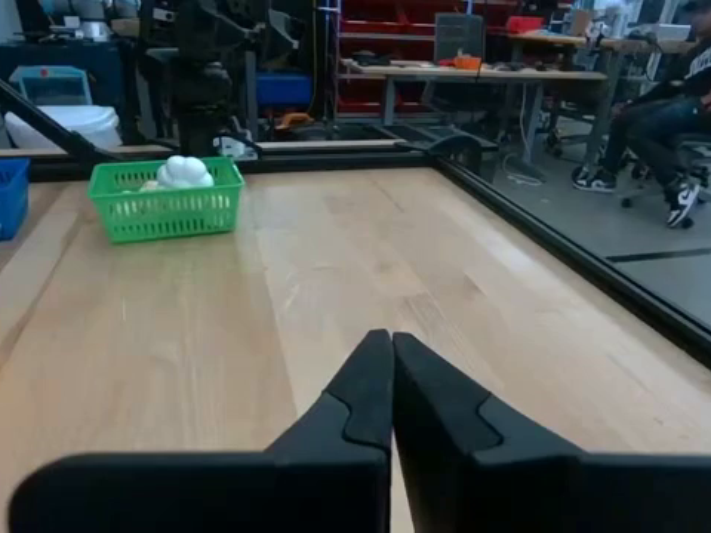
How far is the spot at pixel (31, 89) from me, looking through this camera?
A: 1.6 m B: 2.2 m
Answer: B: 2.2 m
depth of the spot at pixel (507, 102)
A: 6.4 m B: 11.0 m C: 3.8 m
Answer: C: 3.8 m
Range to the spot at pixel (234, 264)?
A: 1.3 m B: 0.3 m C: 0.8 m D: 0.5 m
Answer: D: 0.5 m
Depth of the spot at pixel (492, 384) from the viewer?
A: 0.3 m B: 0.2 m
Answer: A: 0.3 m
Estimate the distance that separates the spot at pixel (234, 264) and the spot at pixel (376, 94).
A: 3.7 m B: 2.2 m
Answer: A: 3.7 m
Report the point-to-point distance between the spot at pixel (507, 102) and the spot at pixel (618, 406).
A: 8.4 m B: 3.8 m
Answer: B: 3.8 m
